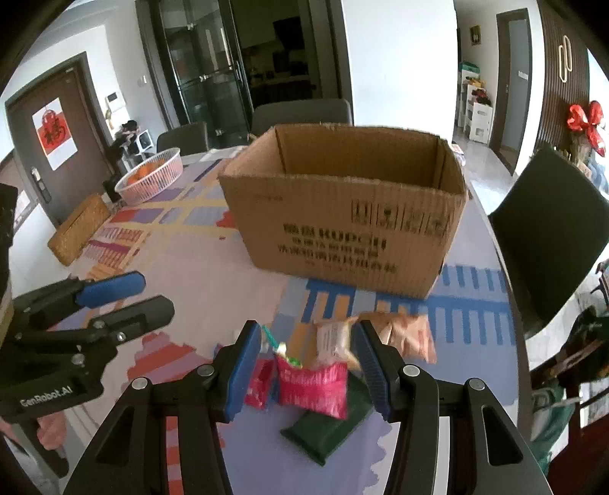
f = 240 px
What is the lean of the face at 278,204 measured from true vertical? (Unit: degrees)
2
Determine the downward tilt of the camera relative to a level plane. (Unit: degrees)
45
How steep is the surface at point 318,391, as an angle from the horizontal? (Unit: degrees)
37
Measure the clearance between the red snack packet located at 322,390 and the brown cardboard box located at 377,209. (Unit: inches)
4
